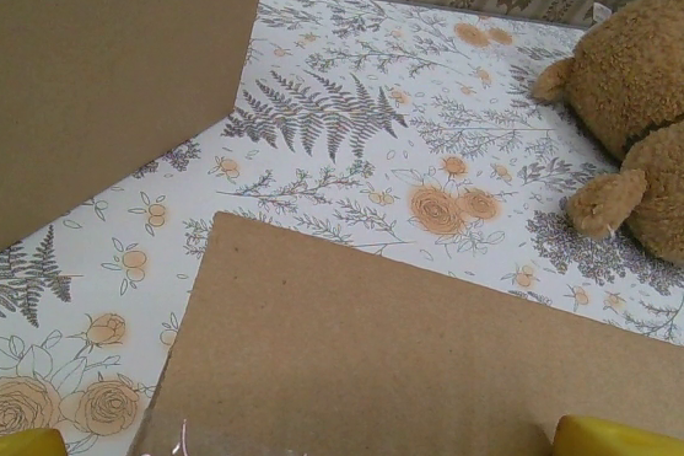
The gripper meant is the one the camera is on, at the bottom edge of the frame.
Centering the claw on the carton at pixel 43,87 means moving it 11cm to the left and 5cm up.
To line the gripper up with the taped cardboard at pixel 330,354, it should move 0cm to the right and 2cm up.
Moving straight along its axis, the tool tip reaches the level of the carton at pixel 43,87 after 14cm.
